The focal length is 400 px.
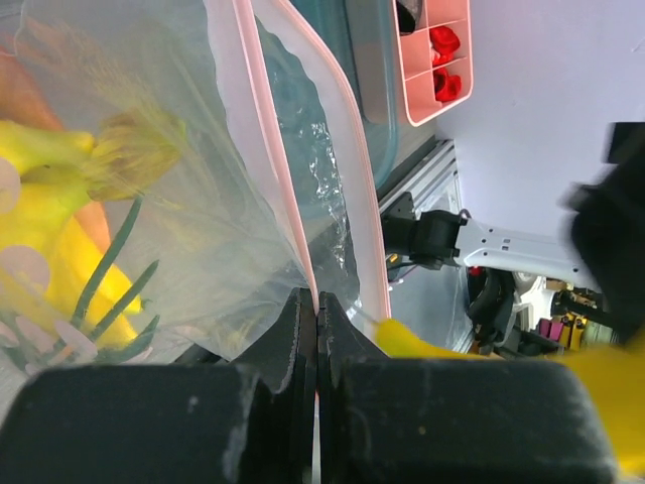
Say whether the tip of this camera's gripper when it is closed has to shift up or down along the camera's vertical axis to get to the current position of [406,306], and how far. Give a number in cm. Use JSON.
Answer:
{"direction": "down", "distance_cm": 10.7}

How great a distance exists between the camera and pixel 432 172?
808 mm

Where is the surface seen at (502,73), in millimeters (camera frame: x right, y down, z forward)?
(323, -309, 709)

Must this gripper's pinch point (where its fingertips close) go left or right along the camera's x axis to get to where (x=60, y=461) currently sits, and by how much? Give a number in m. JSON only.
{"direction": "left", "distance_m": 0.016}

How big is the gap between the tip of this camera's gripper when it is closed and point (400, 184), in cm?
61.6

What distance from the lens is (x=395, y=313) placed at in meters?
0.769

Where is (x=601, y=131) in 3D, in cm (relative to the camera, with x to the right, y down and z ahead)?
(47.3, -19.2, 66.6)

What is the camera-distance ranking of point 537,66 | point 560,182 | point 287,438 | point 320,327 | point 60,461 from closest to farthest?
1. point 60,461
2. point 287,438
3. point 320,327
4. point 537,66
5. point 560,182

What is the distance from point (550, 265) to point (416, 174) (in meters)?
0.323

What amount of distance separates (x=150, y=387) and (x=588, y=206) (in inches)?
6.95

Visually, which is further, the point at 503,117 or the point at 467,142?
the point at 467,142

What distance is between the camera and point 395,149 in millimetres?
680

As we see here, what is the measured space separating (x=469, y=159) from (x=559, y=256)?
1.320 ft

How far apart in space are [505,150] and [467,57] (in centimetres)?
21.1

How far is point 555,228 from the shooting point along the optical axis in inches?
31.88

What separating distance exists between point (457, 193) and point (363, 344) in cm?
88.2

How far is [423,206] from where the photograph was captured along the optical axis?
0.796 meters

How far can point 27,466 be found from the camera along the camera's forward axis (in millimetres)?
29

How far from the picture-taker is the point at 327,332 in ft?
0.314

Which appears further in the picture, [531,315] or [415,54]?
[531,315]

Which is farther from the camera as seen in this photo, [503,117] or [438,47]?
[503,117]

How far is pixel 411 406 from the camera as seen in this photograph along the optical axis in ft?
0.105

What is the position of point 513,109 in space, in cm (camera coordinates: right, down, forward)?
(35.5, -25.2, 73.3)

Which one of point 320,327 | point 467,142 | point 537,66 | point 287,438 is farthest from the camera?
point 467,142

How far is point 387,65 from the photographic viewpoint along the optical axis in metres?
0.525

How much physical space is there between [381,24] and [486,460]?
1.843 ft

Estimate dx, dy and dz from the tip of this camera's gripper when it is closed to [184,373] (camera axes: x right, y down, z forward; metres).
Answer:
(-0.008, -0.007, -0.116)
